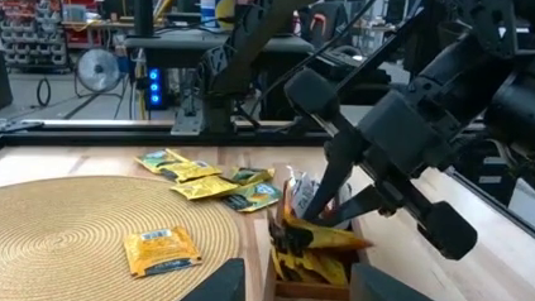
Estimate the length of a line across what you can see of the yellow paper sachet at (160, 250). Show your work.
Real span: about 6.7 cm
Edge pixels: (127, 257), (194, 244)
Span in pixels = sqrt((194 - 127)^2 + (257 - 244)^2) = 68 px
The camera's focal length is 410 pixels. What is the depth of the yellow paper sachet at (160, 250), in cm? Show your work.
Distance from the camera = focal length * real span / span in pixels = 410 * 6.7 / 68 = 40.4 cm
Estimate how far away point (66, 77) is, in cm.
383.9
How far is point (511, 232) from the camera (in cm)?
48.8
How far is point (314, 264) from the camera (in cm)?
32.9
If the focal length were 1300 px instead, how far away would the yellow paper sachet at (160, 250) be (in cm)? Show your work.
Distance from the camera = focal length * real span / span in pixels = 1300 * 6.7 / 68 = 128.1 cm
